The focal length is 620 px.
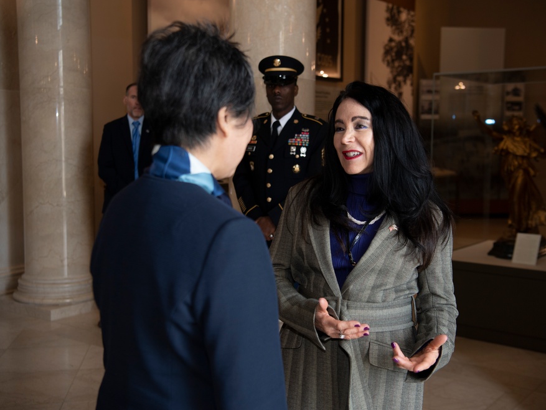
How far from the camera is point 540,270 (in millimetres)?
4739

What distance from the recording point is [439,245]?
1937 mm

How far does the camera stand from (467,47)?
1151cm

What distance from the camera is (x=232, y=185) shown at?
423 cm

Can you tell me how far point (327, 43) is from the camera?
926 centimetres

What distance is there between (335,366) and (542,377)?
115 inches

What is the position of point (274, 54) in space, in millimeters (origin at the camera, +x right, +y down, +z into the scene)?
(8, -984, 4070)

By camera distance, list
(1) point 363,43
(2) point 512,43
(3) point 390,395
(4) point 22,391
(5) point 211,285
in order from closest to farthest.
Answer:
(5) point 211,285 → (3) point 390,395 → (4) point 22,391 → (1) point 363,43 → (2) point 512,43

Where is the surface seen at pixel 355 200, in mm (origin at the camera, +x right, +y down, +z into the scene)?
(275, -13, 2057)

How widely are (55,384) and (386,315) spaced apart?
2990 millimetres

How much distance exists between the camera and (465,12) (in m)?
12.8

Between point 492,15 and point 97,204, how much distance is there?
9.46 m

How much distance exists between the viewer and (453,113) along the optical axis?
593cm

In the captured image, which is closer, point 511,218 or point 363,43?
point 511,218

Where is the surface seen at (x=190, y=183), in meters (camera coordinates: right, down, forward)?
(-0.14, -0.04, 1.08)

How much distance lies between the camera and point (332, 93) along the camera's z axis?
859 cm

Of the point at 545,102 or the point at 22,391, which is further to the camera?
the point at 545,102

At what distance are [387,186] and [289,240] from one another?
1.24ft

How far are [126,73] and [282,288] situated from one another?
6033 mm

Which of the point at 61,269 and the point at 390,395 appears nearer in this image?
the point at 390,395

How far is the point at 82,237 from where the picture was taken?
5892mm

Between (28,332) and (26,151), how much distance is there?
163 cm

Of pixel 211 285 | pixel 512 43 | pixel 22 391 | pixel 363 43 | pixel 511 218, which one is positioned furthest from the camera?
pixel 512 43
